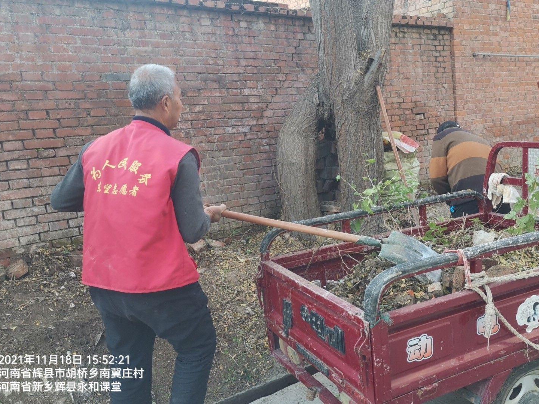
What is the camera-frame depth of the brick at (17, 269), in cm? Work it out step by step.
Edges: (6, 269), (28, 269)
Actual size parallel to the image plane ~ 18.7 cm
Size in the image = 28 - 6 = 22 px
Focal length ~ 500 px
Distance from the camera = focal length * actual size / size in the image = 500 * 18.7 / 22 = 425.0 cm
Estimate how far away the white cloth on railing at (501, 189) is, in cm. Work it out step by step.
Edges: (495, 172), (495, 208)
Actual size parallel to the image plane ~ 28.3 cm
Size in the image = 208 - 172 = 36 px
Distance from the camera = focal length * actual size / size in the image = 500 * 28.3 / 36 = 393.1 cm
